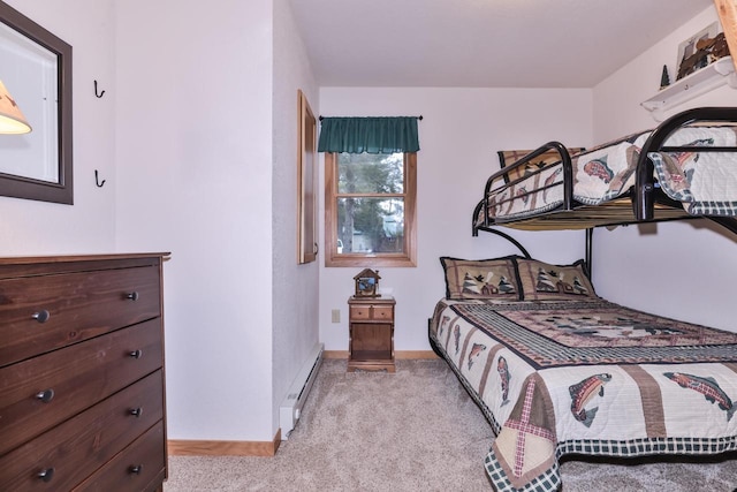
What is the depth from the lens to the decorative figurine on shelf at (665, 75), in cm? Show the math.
Edge pixels: (666, 64), (663, 88)
Real size across the line of sight ≈ 16.2 cm
Apparent size = √((666 − 663)² + (88 − 64)²) = 24 px
Focal length ≈ 400 px
Distance from the camera = focal length × real size / apparent size = 400 × 16.2 / 24 = 270.0 cm
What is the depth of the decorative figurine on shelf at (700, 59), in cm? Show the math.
Edge pixels: (677, 70), (728, 46)
Real size across the line of sight ≈ 33.3 cm
Apparent size = √((728 − 677)² + (70 − 46)²) = 56 px
Distance from the camera = focal length × real size / apparent size = 400 × 33.3 / 56 = 237.9 cm
